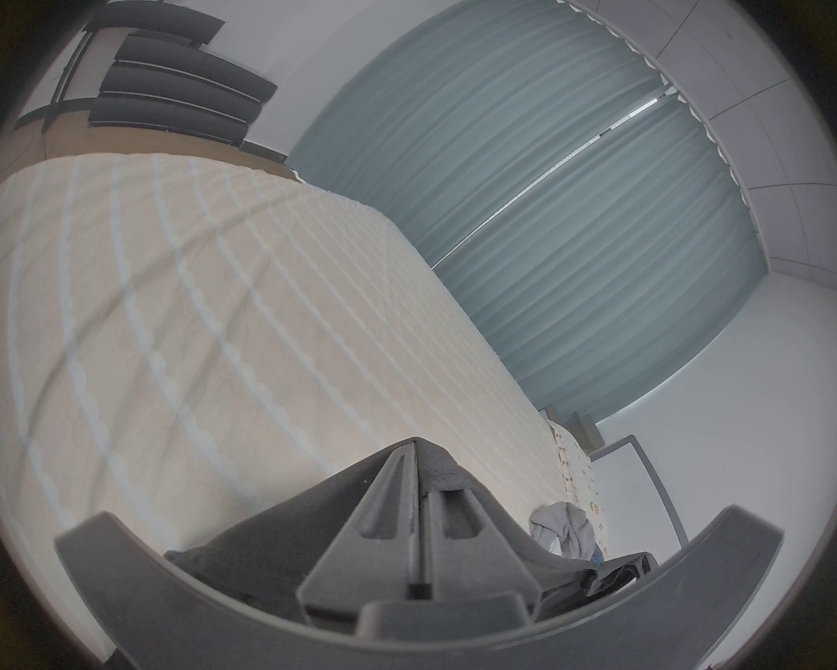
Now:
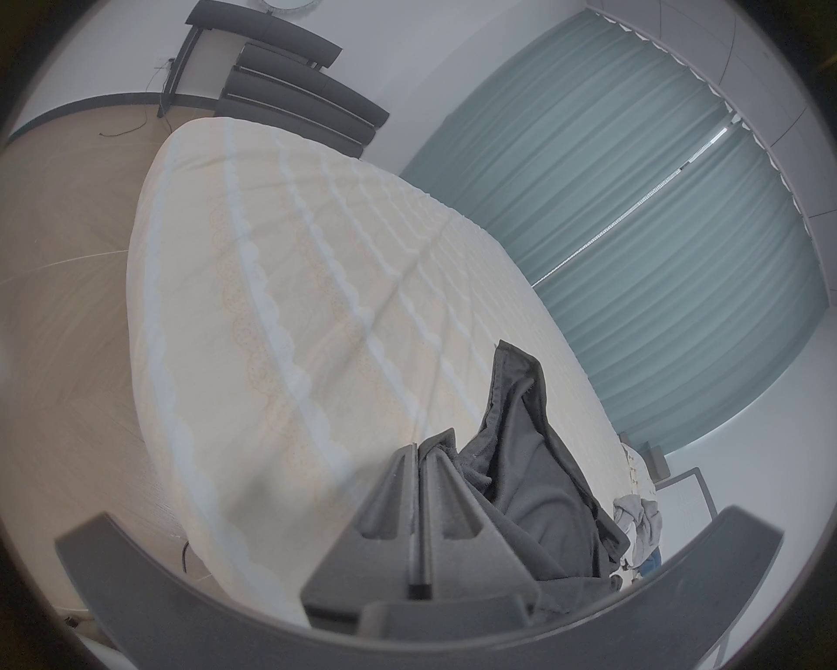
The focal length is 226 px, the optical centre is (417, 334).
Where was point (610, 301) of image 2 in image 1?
[522, 274]
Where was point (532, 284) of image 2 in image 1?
[434, 264]
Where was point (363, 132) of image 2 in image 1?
[248, 109]
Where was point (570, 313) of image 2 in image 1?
[480, 291]
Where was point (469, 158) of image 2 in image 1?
[366, 128]
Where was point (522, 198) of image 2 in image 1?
[423, 168]
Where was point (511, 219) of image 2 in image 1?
[410, 192]
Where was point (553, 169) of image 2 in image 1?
[457, 135]
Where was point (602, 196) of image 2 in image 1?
[512, 162]
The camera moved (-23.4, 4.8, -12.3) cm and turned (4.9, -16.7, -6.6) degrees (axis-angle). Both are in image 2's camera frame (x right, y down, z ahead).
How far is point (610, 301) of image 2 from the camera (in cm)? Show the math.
Match in image 1: (522, 274)
Lens distortion: too large to triangulate
Depth by eye ~ 119.5 cm
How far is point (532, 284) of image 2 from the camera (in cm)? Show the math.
Match in image 1: (434, 264)
Lens distortion: too large to triangulate
Depth by eye ~ 148.7 cm
